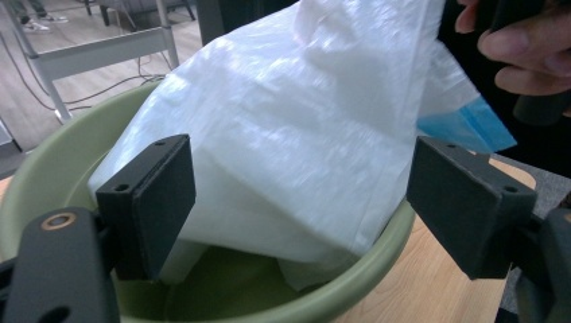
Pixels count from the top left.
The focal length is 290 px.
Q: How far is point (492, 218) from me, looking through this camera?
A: 2.8 inches.
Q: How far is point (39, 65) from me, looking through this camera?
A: 57.3 inches.
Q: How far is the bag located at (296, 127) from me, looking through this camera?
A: 6.1 inches.
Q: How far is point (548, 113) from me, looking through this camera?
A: 6.8 inches.
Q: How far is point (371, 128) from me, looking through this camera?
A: 6.1 inches.
